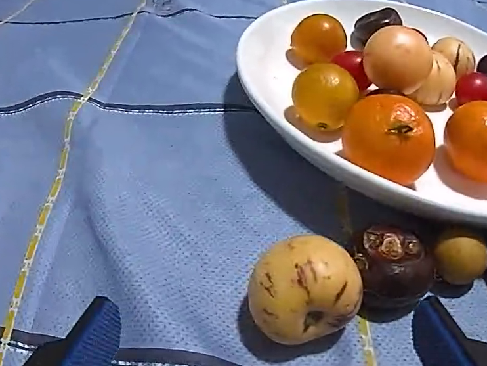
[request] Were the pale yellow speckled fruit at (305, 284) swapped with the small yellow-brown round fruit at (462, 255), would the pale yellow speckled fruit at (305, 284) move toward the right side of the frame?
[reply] yes
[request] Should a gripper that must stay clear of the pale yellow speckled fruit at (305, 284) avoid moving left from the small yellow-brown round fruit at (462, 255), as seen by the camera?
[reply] yes
